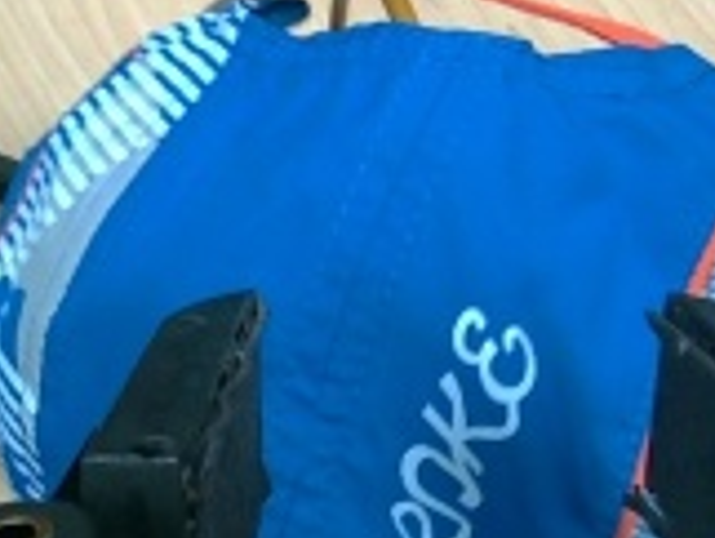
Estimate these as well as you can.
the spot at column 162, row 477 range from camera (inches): 2.8
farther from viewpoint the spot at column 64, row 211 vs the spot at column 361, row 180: spot at column 64, row 211
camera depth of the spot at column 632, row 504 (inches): 5.2
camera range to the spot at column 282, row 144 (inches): 6.0
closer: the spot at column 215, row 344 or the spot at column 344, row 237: spot at column 215, row 344
